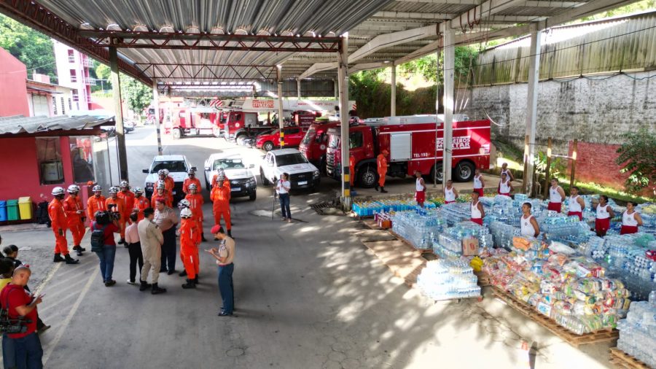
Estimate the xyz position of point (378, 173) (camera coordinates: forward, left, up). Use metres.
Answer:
(16.56, -1.98, 0.44)

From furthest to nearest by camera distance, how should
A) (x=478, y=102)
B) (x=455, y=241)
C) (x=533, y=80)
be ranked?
(x=478, y=102) → (x=533, y=80) → (x=455, y=241)

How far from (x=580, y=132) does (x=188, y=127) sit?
115 ft

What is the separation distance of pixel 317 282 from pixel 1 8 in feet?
27.7

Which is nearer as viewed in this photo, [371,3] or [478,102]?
[371,3]

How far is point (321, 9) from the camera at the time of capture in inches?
424

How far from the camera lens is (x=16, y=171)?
1314cm

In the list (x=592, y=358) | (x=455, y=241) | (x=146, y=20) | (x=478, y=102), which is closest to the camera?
(x=592, y=358)

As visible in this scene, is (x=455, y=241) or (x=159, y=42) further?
(x=159, y=42)

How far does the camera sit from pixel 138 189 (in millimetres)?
10258

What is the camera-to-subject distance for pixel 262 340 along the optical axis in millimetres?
6426

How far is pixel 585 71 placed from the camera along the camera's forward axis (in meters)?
18.2

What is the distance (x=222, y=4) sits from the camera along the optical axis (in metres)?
10.1

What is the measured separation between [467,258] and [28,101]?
30.4m

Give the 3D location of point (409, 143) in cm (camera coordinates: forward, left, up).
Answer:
(1750, -336, 170)

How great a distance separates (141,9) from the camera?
34.4ft

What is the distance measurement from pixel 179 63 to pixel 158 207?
50.3ft

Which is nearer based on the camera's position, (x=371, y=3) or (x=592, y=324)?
(x=592, y=324)

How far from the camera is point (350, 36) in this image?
1789 centimetres

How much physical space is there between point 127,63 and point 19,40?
187ft

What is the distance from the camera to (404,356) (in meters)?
5.97

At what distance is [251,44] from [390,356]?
13.1m

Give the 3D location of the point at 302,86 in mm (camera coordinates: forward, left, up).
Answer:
(40906, 2433, 9483)
